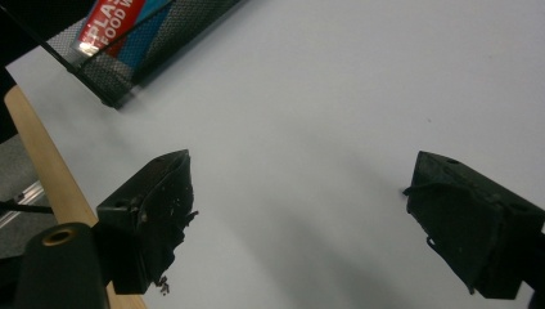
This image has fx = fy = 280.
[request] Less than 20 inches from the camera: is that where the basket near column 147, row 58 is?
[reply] yes
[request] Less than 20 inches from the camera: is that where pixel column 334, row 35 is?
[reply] yes
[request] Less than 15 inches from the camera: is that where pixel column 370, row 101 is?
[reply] yes
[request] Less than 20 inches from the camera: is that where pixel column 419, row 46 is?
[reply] yes
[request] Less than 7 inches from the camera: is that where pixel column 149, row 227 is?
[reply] yes
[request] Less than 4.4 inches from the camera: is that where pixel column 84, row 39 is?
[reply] no
